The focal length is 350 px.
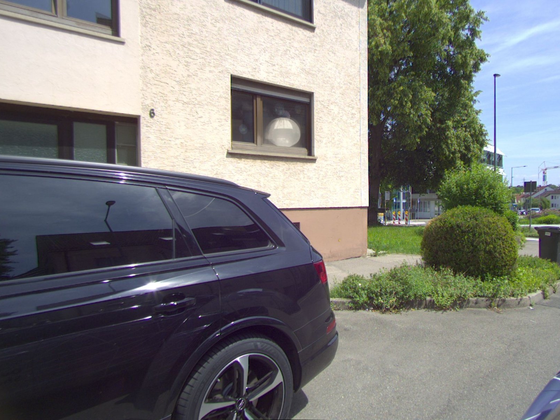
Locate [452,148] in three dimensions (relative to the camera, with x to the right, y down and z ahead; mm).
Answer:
(8005, -2747, 15961)

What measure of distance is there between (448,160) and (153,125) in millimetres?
15188

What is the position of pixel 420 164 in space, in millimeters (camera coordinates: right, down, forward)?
(7389, -2288, 18066)

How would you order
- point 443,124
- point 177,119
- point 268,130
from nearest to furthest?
point 177,119 → point 268,130 → point 443,124

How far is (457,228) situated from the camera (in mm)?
5756

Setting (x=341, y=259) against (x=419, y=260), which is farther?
(x=341, y=259)

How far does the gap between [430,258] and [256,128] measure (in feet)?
13.2

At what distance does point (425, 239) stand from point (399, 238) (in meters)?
5.51

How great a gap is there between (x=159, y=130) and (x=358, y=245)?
5.07 meters

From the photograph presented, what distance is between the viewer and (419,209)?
51.3 meters

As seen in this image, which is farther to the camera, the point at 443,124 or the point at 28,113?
the point at 443,124

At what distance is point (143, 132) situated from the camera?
553 centimetres

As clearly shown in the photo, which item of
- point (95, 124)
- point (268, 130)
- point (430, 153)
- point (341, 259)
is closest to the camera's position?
point (95, 124)

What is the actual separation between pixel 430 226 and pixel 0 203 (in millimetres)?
6153

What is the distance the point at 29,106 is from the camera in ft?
15.8

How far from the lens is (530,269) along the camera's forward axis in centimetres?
595

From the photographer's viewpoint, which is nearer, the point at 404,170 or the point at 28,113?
the point at 28,113

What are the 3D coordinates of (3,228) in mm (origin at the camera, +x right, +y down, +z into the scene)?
(-1121, 73, 1429)

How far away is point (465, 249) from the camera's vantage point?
5.65 metres

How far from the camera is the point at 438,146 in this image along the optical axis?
17.0 metres

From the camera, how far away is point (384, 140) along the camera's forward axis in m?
21.4

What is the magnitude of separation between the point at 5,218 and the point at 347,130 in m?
7.25

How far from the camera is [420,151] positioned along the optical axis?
58.4 ft
